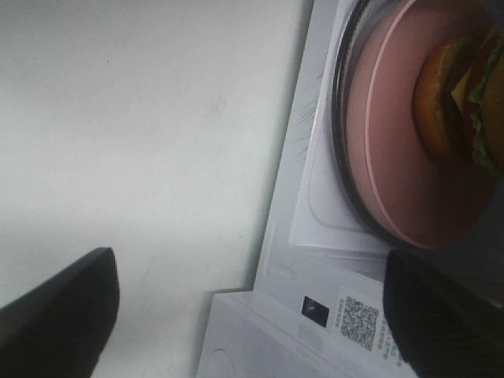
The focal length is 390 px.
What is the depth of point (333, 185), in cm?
29.6
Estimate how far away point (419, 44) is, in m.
0.316
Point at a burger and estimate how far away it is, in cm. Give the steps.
Pixel: (459, 90)
Opposite edges: (458, 36), (458, 163)
Apparent size = 163 - 36 = 127 px
Actual size ≈ 9.9 cm
Depth = focal length * actual size / apparent size = 390 * 9.9 / 127 = 30.4 cm
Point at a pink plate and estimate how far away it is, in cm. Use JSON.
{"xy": [428, 202], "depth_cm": 33.5}
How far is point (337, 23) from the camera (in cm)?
28.0
